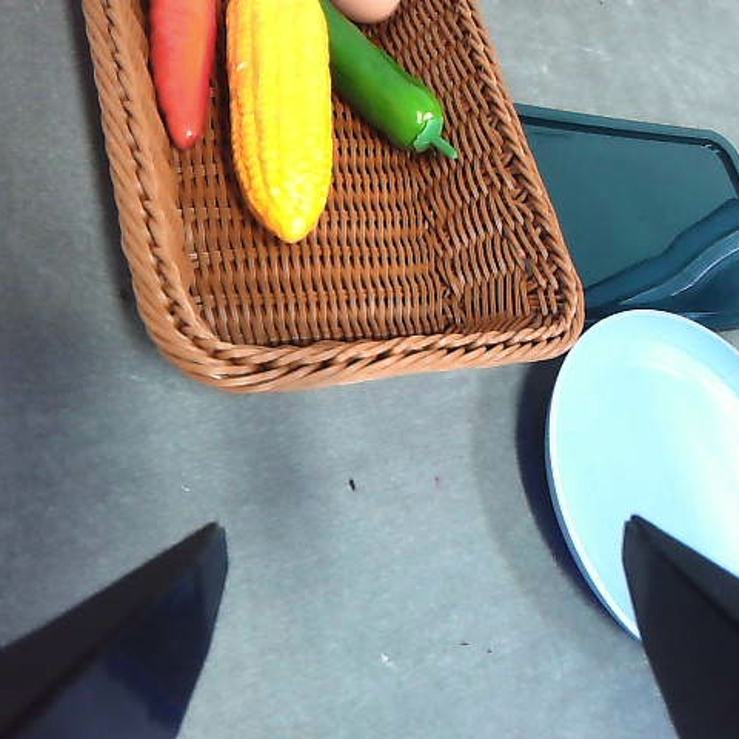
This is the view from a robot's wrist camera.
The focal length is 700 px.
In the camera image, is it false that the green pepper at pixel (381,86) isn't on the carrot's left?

no

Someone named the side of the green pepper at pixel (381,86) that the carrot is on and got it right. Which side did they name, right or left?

left

